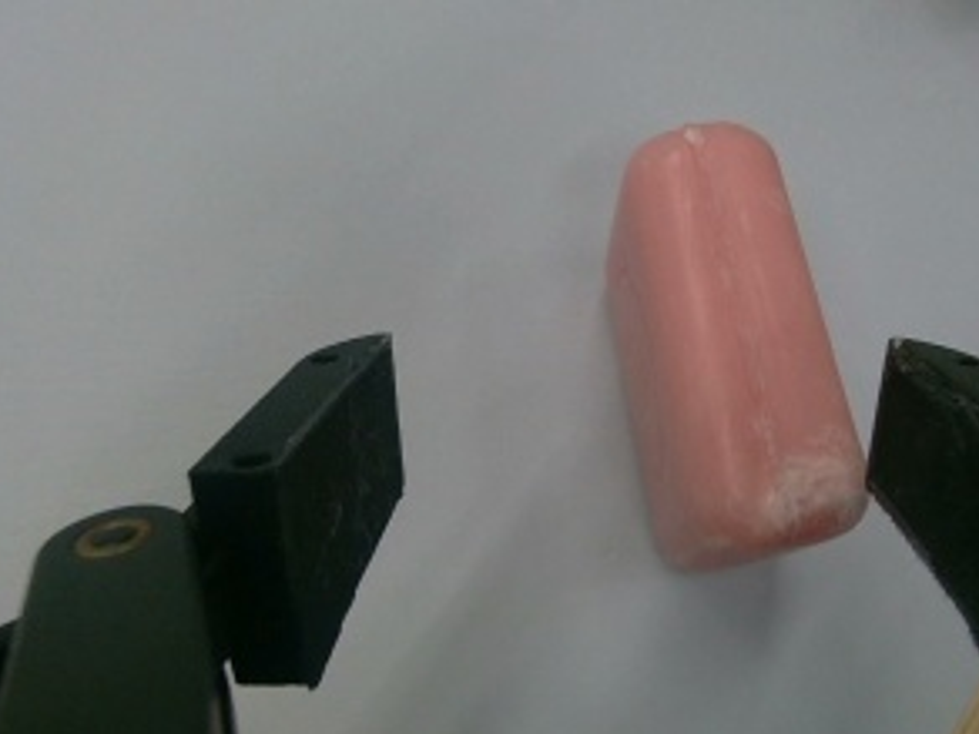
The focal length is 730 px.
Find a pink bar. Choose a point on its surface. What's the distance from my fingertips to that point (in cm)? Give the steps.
Where the fingertips would meet: at (622, 371), depth ≈ 10.8 cm
Pink bar: at (745, 434), depth ≈ 11.6 cm
Forward = object depth - fingertip depth = 11.6 - 10.8 = 0.8 cm
Right of the fingertips ≈ 2.0 cm
Down from the fingertips ≈ 1.0 cm
Straight-line distance = √(forward² + right² + down²) = √(0.8² + 2.0² + 1.0²) = 2.4 cm
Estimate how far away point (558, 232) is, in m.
0.186
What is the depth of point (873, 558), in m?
0.166
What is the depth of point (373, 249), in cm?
18.1
